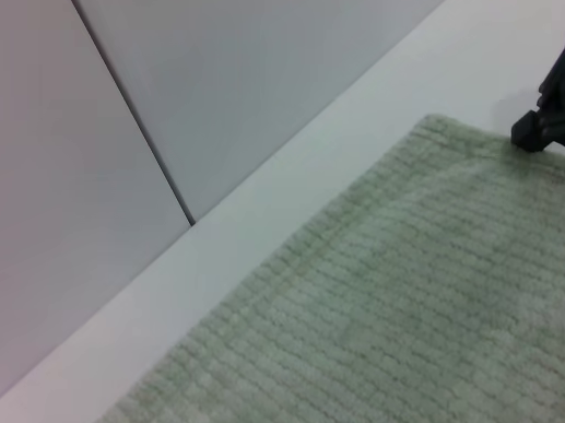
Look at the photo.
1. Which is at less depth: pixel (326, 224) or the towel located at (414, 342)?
For pixel (326, 224) versus the towel located at (414, 342), closer to the camera is the towel located at (414, 342).
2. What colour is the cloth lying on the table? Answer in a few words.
Pale greyish green
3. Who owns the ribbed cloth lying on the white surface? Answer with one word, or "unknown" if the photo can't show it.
Unknown
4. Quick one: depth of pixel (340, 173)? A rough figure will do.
Looking through the camera, pixel (340, 173) is about 47 cm away.
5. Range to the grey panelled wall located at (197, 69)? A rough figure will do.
In this image, the depth of the grey panelled wall located at (197, 69) is roughly 44 cm.
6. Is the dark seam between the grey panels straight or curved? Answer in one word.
Straight
